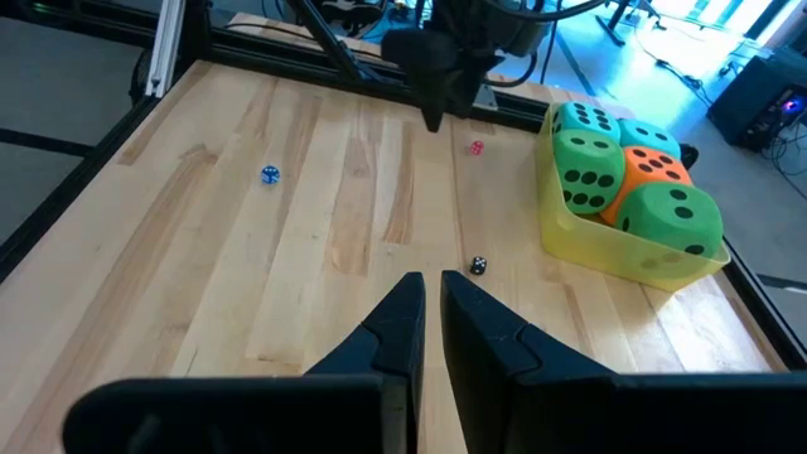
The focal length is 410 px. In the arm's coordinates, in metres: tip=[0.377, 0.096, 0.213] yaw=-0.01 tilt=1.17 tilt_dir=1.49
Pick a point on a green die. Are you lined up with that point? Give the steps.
Green die: at (589, 157)
Spot straight below the gripper: below the image
Offset right in the image ~ 0.228 m
Offset up in the image ~ 0.323 m
Image right, in the arm's axes = (cos(yaw), sin(yaw)) = (cos(-0.01), sin(-0.01)) = (1.000, -0.010)
Image up, in the arm's axes = (-sin(yaw), cos(yaw)) = (0.010, 1.000)
Move = offset right * image right + offset up * image up = 0.228 * (1.000, -0.010) + 0.323 * (0.010, 1.000) = (0.231, 0.321) m
Goal = tip + move = (0.377, 0.096) + (0.231, 0.321) = (0.608, 0.417) m
Distance to move = sqrt(0.231**2 + 0.321**2) = 0.395 m
Lined up (within 0.02 m)? 0.395 >= 0.02, so no
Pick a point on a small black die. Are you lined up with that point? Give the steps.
Small black die: at (481, 264)
Spot straight below the gripper: below the image
Offset right in the image ~ 0.106 m
Offset up in the image ~ 0.207 m
Image right, in the arm's axes = (cos(yaw), sin(yaw)) = (cos(-0.01), sin(-0.01)) = (1.000, -0.010)
Image up, in the arm's axes = (-sin(yaw), cos(yaw)) = (0.010, 1.000)
Move = offset right * image right + offset up * image up = 0.106 * (1.000, -0.010) + 0.207 * (0.010, 1.000) = (0.108, 0.206) m
Goal = tip + move = (0.377, 0.096) + (0.108, 0.206) = (0.485, 0.302) m
Distance to move = sqrt(0.108**2 + 0.206**2) = 0.233 m
Lined up (within 0.02 m)? 0.233 >= 0.02, so no
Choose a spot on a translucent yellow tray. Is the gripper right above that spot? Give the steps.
Translucent yellow tray: at (581, 240)
Spot straight below the gripper: below the image
Offset right in the image ~ 0.223 m
Offset up in the image ~ 0.248 m
Image right, in the arm's axes = (cos(yaw), sin(yaw)) = (cos(-0.01), sin(-0.01)) = (1.000, -0.010)
Image up, in the arm's axes = (-sin(yaw), cos(yaw)) = (0.010, 1.000)
Move = offset right * image right + offset up * image up = 0.223 * (1.000, -0.010) + 0.248 * (0.010, 1.000) = (0.225, 0.246) m
Goal = tip + move = (0.377, 0.096) + (0.225, 0.246) = (0.602, 0.342) m
Distance to move = sqrt(0.225**2 + 0.246**2) = 0.333 m
Lined up (within 0.02 m)? 0.333 >= 0.02, so no
